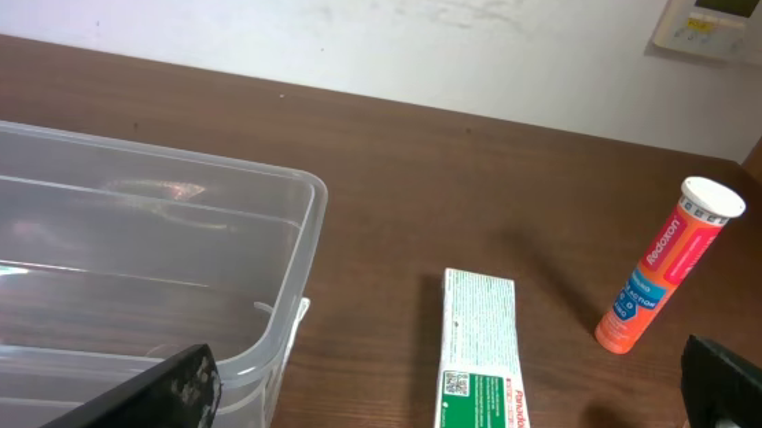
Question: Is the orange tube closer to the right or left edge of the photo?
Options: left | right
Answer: right

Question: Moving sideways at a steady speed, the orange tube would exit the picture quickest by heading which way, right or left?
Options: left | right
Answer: right

